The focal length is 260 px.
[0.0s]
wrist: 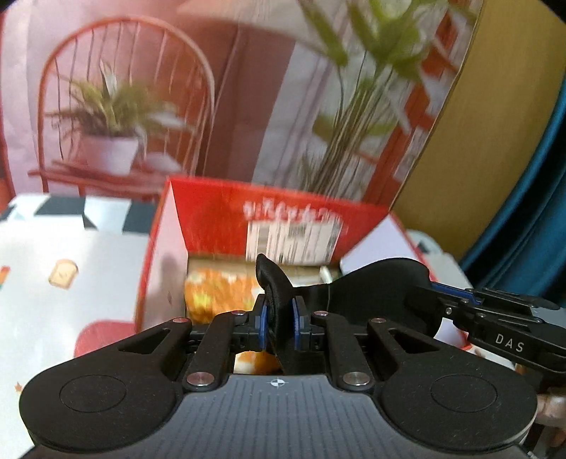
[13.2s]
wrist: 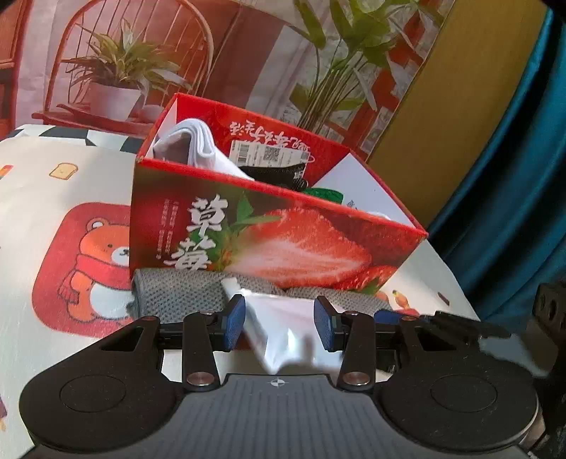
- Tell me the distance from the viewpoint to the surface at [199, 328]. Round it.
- ~3 in
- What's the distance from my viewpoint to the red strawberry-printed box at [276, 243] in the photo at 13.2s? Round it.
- ~9 in
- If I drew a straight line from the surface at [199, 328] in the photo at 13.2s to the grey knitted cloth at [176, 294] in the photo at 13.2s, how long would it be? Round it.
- ~5 in
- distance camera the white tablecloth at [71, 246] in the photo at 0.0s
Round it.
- ~12 in
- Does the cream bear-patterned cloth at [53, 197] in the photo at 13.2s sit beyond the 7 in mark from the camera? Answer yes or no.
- Yes
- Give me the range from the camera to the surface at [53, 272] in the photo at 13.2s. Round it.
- ~7 in
